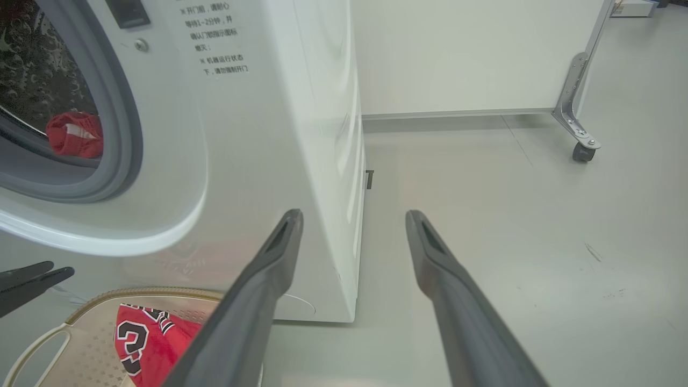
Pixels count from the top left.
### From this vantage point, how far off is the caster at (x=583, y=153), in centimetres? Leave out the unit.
66.1

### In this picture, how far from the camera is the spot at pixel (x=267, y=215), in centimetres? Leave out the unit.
25.0

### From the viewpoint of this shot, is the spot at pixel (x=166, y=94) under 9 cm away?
No.

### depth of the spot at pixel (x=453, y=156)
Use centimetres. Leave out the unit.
75.6

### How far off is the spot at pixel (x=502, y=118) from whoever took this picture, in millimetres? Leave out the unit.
871

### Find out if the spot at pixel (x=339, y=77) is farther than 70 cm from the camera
No.

